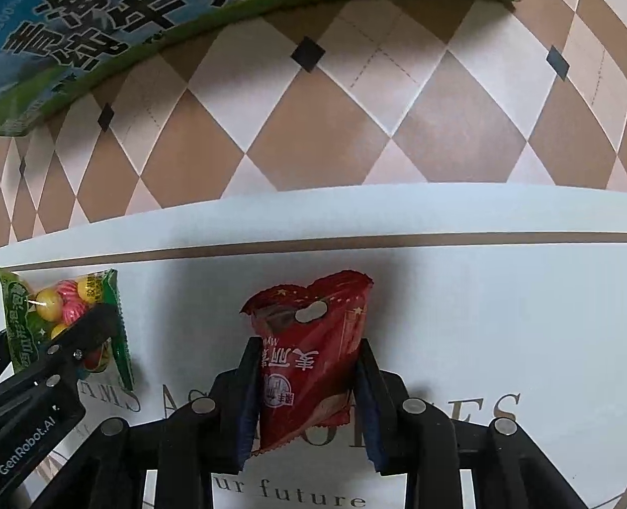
Camera-to-red snack packet at pixel (x=310, y=353) range, in mm? Leave out the unit.
Answer:
90
Depth-wise, which is further back, pixel (x=436, y=285) or pixel (x=62, y=107)?
Answer:
pixel (x=62, y=107)
Which has more distance from the camera: pixel (x=76, y=464) or pixel (x=381, y=112)?
Answer:
pixel (x=381, y=112)
What's the distance to pixel (x=546, y=236) from the camera position, in mm? Leave out the unit.
Answer:
106
For this image, determine the depth of pixel (x=498, y=179). Answer in mm. Leave out the unit.
Answer:
108
Looking at this photo, what's the depth of pixel (x=522, y=159), in mm? Leave out the unit.
Answer:
105
